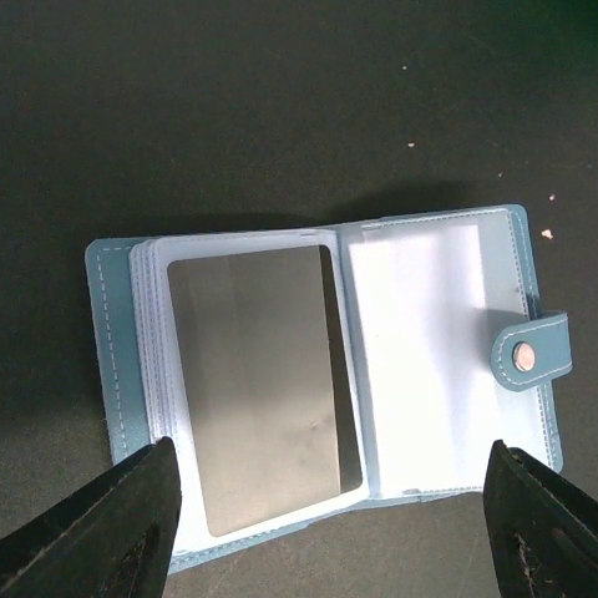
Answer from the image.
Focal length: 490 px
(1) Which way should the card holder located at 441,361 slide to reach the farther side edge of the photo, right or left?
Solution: Left
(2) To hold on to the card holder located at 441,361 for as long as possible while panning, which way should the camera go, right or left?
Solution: Right
